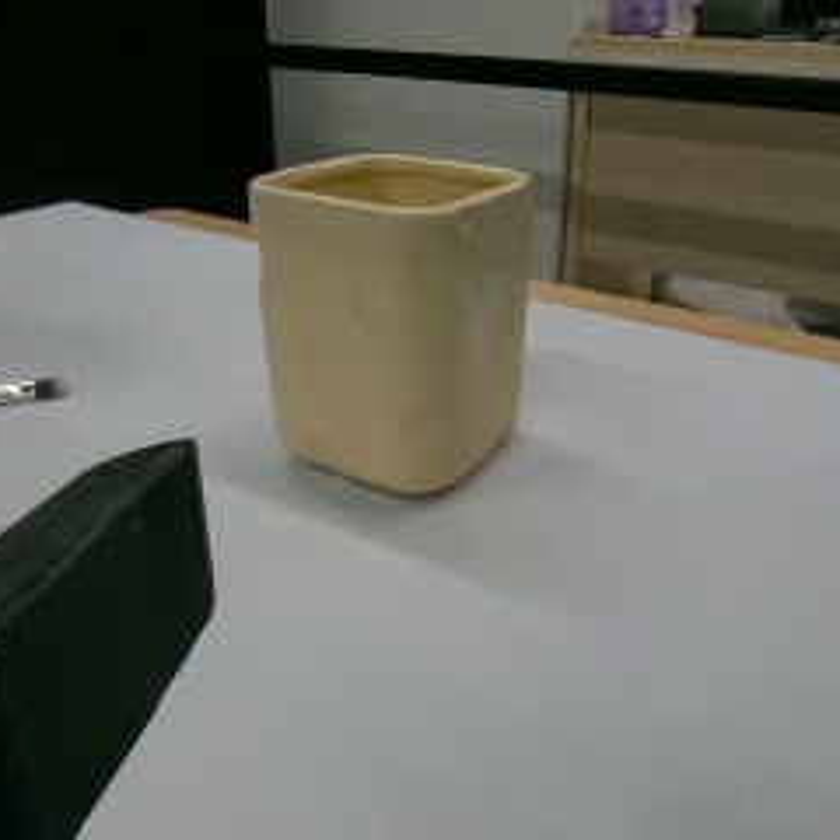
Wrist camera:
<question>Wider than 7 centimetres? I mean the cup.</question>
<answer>Yes.</answer>
